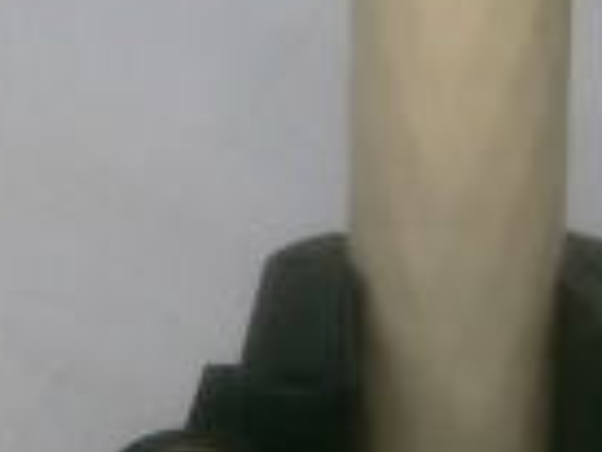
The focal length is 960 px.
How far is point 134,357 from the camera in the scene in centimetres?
19.7

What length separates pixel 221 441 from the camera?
0.075 m

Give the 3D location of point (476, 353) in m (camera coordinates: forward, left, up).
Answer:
(0.088, -0.017, -0.012)

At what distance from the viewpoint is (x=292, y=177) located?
220 mm

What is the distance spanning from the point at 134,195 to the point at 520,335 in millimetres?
146

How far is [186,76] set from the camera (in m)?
0.241

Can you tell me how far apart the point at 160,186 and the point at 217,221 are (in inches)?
0.68

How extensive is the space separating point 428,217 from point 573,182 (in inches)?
5.19

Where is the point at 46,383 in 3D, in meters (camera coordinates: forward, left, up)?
(0.196, 0.051, -0.032)

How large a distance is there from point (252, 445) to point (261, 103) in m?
0.165

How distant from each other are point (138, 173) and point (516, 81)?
5.82 inches

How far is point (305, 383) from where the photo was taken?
77mm

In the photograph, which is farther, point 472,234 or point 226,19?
point 226,19

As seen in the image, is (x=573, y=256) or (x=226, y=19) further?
(x=226, y=19)

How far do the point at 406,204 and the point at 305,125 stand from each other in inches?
5.52

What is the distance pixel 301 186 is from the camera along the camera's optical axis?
218 millimetres

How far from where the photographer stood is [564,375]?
0.090 metres

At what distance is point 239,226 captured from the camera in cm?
21.4

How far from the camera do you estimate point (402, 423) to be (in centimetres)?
9.0

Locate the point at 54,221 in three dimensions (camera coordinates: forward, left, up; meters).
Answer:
(0.220, 0.055, 0.001)

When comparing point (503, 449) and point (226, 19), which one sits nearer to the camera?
point (503, 449)
